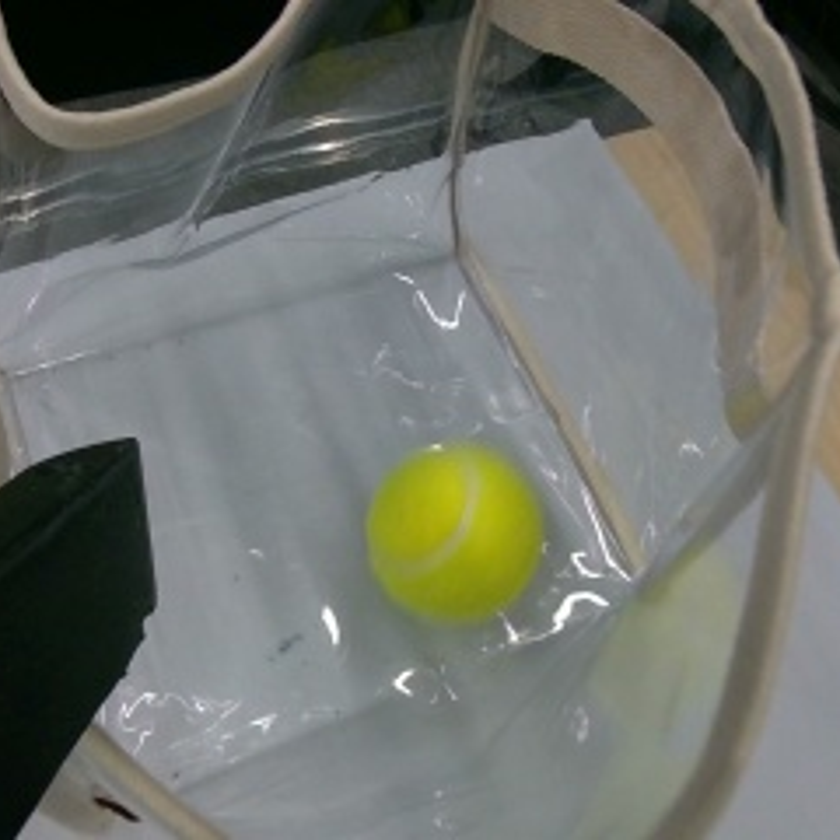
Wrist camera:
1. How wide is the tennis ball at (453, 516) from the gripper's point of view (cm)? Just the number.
7.3
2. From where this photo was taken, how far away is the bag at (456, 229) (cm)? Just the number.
38.6
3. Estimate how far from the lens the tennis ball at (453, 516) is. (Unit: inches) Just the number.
12.3
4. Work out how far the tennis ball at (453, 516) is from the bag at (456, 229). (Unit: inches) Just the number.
6.1
